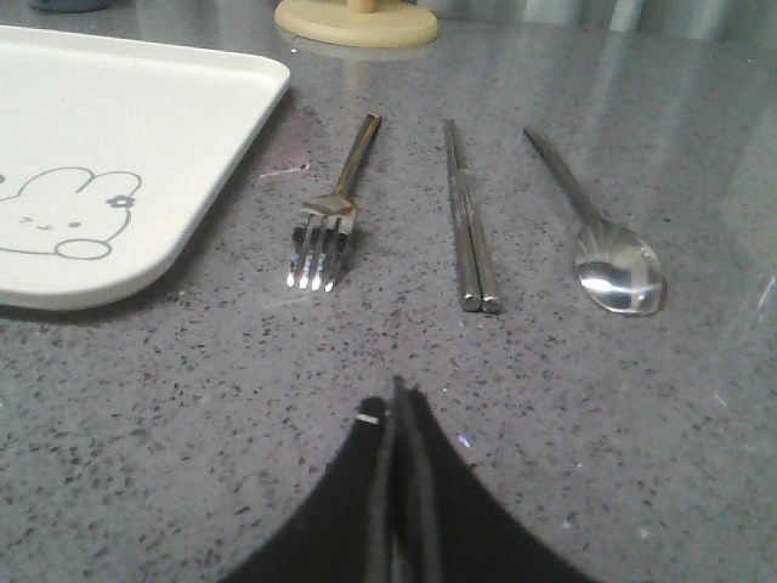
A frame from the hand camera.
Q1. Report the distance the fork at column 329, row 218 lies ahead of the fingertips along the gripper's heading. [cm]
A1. 12.7 centimeters along the approach axis.

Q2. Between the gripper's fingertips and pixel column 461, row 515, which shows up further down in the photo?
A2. Pixel column 461, row 515 is further down in the photo.

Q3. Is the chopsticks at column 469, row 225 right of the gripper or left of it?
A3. I'd say right.

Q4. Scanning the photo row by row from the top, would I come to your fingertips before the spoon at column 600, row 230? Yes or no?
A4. No.

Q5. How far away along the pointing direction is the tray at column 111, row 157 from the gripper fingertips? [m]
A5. Approx. 0.196 meters.

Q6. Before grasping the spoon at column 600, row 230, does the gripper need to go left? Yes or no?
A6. No

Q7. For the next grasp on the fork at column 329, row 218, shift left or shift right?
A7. From what I can see, left.

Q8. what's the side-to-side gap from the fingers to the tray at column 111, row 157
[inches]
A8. Around 5.4 inches to the left.

